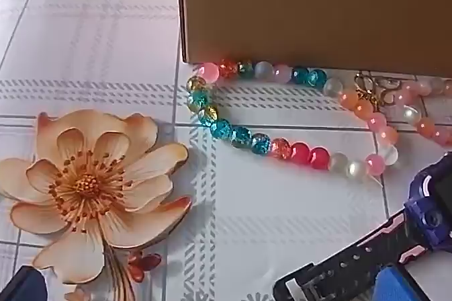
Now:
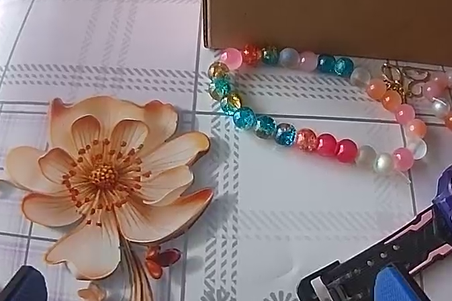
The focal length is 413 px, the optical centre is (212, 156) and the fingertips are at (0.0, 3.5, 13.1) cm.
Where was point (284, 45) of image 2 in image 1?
[259, 58]
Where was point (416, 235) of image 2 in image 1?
[388, 237]
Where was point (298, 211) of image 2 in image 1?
[273, 216]
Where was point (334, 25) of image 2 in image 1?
[307, 39]
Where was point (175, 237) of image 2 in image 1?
[156, 243]
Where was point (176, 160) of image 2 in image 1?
[157, 170]
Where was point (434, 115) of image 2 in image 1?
[406, 122]
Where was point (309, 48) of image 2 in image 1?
[283, 61]
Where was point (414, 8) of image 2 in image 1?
[381, 21]
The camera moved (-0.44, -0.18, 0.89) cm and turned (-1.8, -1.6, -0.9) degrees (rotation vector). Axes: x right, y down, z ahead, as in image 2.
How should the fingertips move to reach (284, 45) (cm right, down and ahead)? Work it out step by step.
In image 1: (259, 58)
Lens distortion: too large to triangulate
Estimated depth ≈ 19.2 cm
Right of the camera ≈ 3.5 cm
Down from the camera ≈ -5.4 cm
From the fingertips = (right, down, depth) - fingertips = (3.5, -5.4, 19.2) - (0.0, 3.5, 13.1) = (3.5, -8.9, 6.1) cm
Would the fingertips close on that exact spot? no
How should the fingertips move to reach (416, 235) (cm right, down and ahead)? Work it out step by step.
In image 1: (388, 237)
Lens distortion: too large to triangulate
Estimated depth ≈ 15.3 cm
Right of the camera ≈ 8.4 cm
Down from the camera ≈ 3.3 cm
From the fingertips = (right, down, depth) - fingertips = (8.4, 3.3, 15.3) - (0.0, 3.5, 13.1) = (8.4, -0.2, 2.2) cm
Would the fingertips close on that exact spot? no
